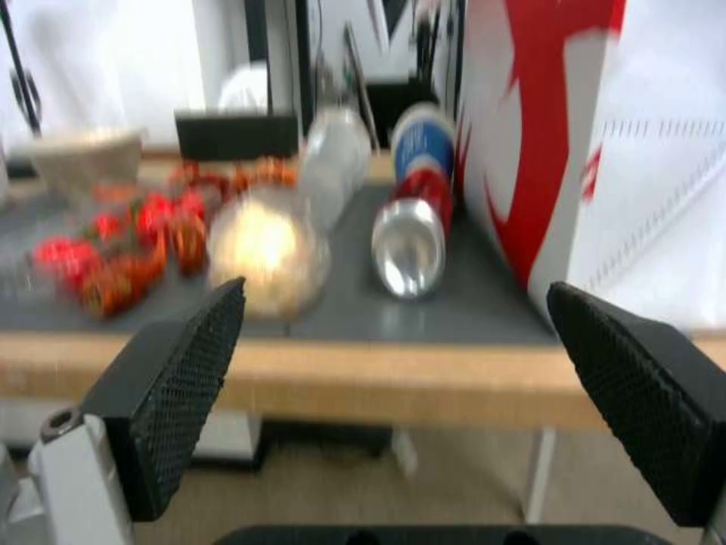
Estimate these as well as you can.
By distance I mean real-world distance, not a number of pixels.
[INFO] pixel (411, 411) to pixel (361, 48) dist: 267cm
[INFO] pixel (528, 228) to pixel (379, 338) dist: 12cm
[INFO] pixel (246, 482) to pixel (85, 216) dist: 81cm
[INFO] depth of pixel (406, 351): 23cm
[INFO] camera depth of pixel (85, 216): 46cm
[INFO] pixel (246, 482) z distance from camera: 107cm
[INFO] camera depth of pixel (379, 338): 24cm
